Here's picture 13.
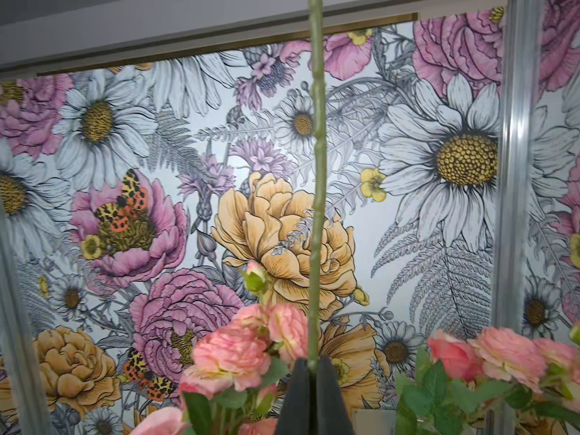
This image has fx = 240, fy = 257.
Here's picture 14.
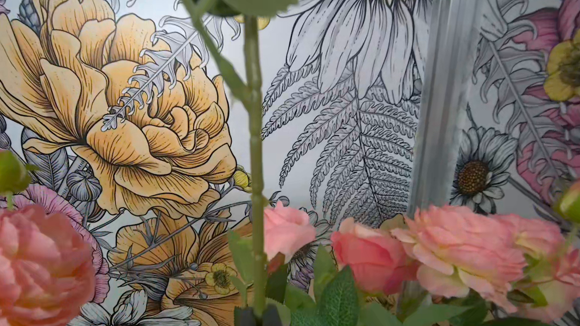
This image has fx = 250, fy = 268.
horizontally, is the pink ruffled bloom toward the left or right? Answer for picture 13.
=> Left
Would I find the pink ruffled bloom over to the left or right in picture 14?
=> Right
